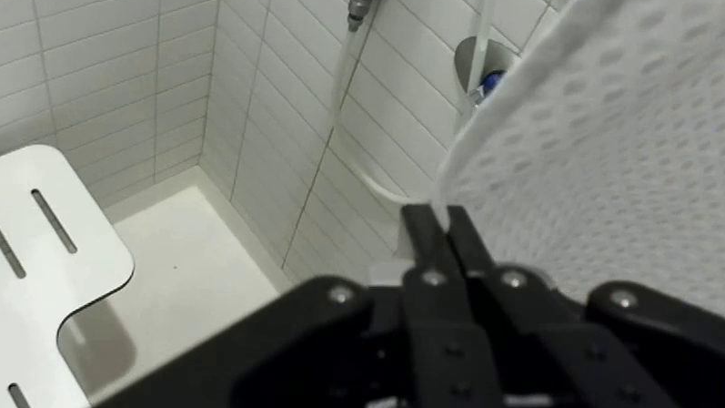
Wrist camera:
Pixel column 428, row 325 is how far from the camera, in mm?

I'd estimate 106 millimetres.

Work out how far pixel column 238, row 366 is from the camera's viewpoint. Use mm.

Close to 99 millimetres.

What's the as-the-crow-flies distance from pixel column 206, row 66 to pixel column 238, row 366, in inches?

It's about 59.0 inches.

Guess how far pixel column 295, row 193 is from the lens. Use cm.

That's 153.1 centimetres.

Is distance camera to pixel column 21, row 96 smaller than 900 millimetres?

no

